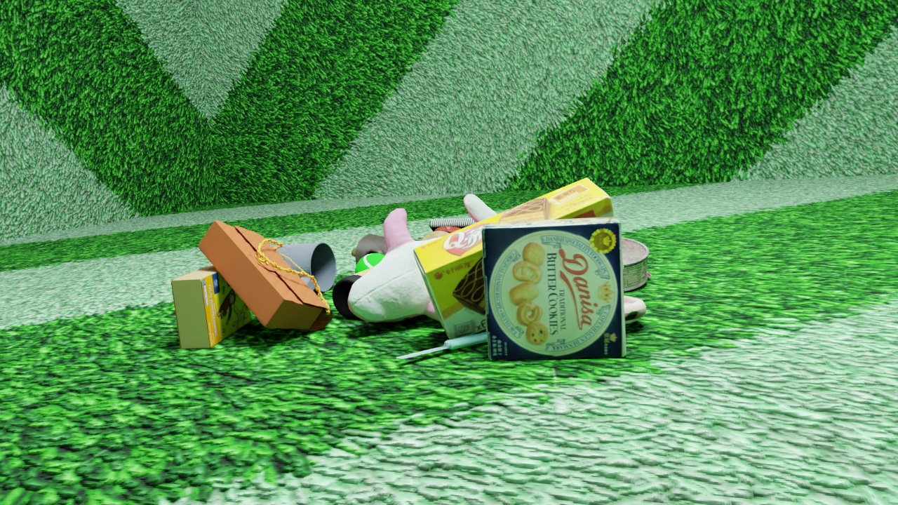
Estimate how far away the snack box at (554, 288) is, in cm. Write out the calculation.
Endpoints: (484, 288), (622, 288)
Physical size ~ 14.6 cm
Apparent size = 622 - 484 = 138 px
Focal length ~ 640 px
Depth = focal length * physical size / apparent size = 640 * 14.6 / 138 = 67.7 cm
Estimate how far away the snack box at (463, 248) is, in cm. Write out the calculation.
Endpoints: (428, 293), (612, 215)
Physical size ~ 23.6 cm
Apparent size = sqrt((612 - 428)**2 + (293 - 215)**2) = 200 px
Depth = focal length * physical size / apparent size = 640 * 23.6 / 200 = 75.5 cm
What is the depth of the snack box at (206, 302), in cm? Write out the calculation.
Endpoints: (178, 338), (249, 310)
Physical size ~ 10.2 cm
Apparent size = sqrt((249 - 178)**2 + (338 - 310)**2) = 76 px
Depth = focal length * physical size / apparent size = 640 * 10.2 / 76 = 85.9 cm
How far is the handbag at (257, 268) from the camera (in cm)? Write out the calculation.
Endpoints: (216, 220), (310, 330)
Physical size ~ 19.4 cm
Apparent size = sqrt((310 - 216)**2 + (330 - 220)**2) = 145 px
Depth = focal length * physical size / apparent size = 640 * 19.4 / 145 = 85.6 cm
